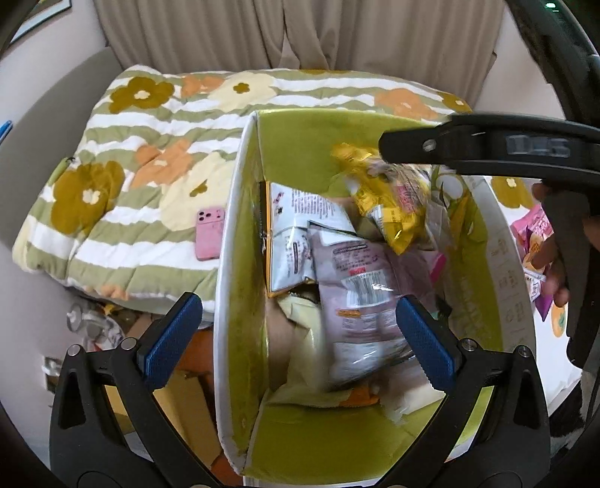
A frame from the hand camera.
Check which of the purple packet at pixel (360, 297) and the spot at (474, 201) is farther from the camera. That would be the spot at (474, 201).
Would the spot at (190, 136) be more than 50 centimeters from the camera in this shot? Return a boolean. true
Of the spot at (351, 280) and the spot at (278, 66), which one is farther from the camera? The spot at (278, 66) is more distant.
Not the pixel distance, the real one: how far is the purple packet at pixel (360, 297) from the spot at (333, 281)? They're about 2.4 centimeters apart.
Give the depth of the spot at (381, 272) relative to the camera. I'd say 16.0 centimeters.
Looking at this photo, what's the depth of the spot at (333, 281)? Depth: 16.8 centimeters.
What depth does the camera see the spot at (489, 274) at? About 17.5 centimeters from the camera.
